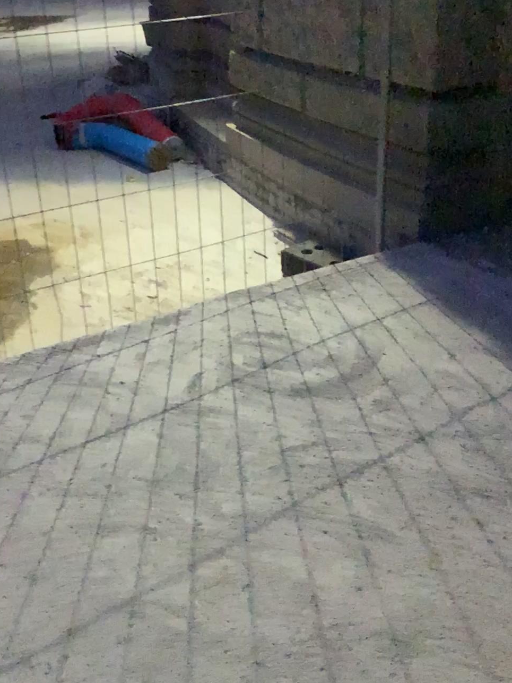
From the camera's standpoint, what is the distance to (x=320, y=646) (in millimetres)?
1852

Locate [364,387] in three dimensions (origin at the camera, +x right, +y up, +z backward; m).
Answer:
(0.35, -0.15, -2.79)

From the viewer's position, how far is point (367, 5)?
3.58m

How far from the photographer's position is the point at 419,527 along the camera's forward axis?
218cm

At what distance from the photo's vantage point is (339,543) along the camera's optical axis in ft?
7.01

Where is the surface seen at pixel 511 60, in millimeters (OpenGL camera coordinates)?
(1137, 1249, -3758)

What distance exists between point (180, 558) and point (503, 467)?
0.93 metres

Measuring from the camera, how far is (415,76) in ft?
12.2

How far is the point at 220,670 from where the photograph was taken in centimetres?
181

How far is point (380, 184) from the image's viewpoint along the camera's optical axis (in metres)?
3.88

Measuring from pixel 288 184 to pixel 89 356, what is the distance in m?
1.17

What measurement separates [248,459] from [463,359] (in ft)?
2.96

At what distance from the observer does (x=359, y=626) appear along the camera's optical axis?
1894mm

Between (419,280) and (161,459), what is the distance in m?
1.53

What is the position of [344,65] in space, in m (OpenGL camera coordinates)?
(0.41, 1.28, -3.88)

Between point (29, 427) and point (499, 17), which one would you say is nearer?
point (29, 427)

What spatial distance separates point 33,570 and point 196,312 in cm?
147

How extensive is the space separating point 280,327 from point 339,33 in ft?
5.23

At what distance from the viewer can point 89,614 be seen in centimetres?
196
